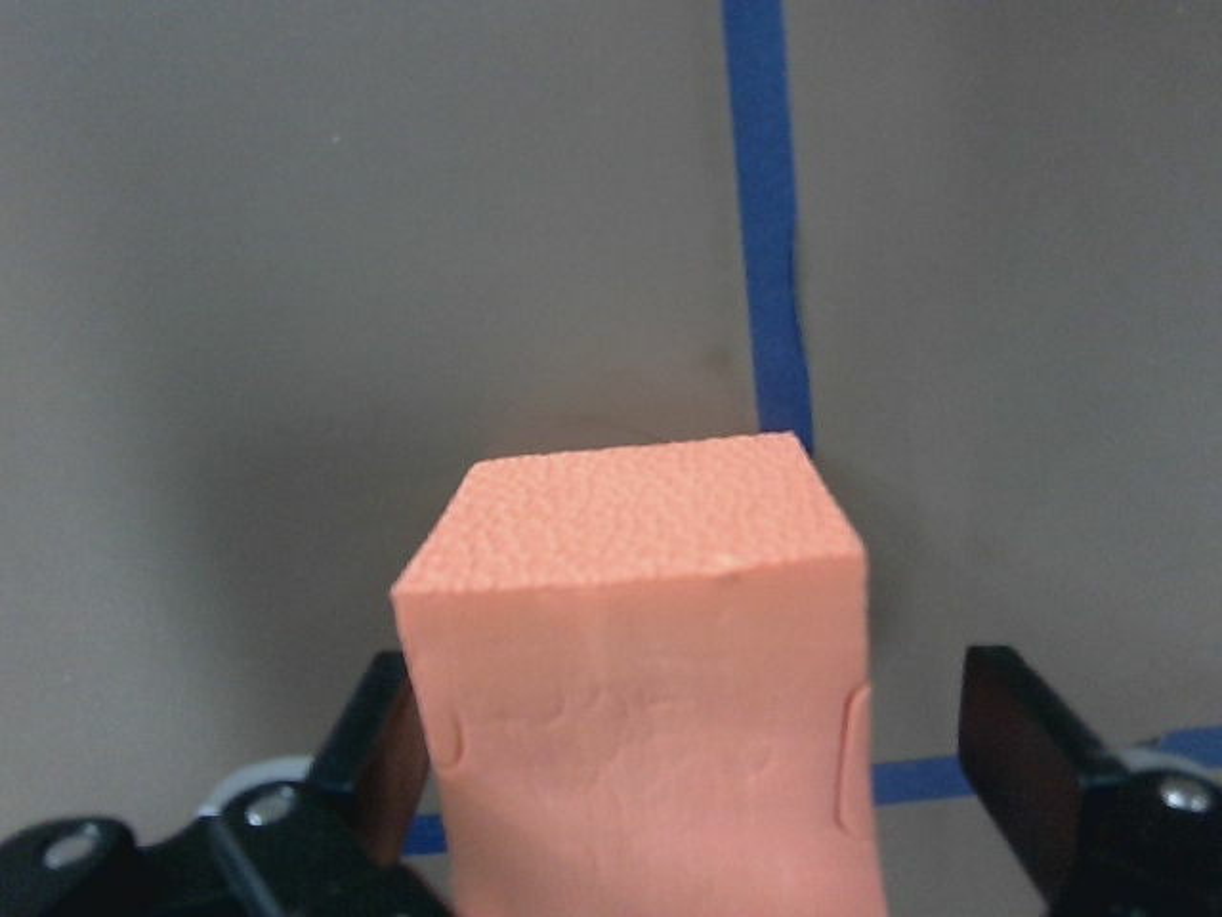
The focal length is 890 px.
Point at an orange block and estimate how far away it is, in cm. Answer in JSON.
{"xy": [634, 621], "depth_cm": 11.4}
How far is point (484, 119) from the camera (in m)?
0.155
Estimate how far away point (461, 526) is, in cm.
13.4
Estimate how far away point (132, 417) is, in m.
0.171
